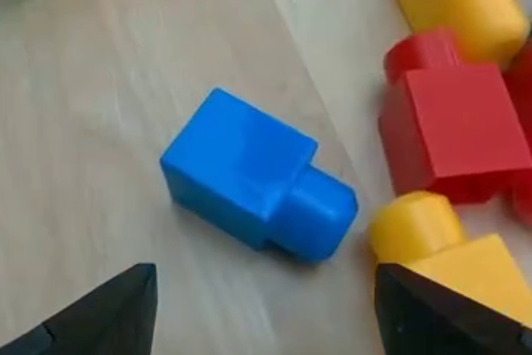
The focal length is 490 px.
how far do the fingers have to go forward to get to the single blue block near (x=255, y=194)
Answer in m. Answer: 0.039m.
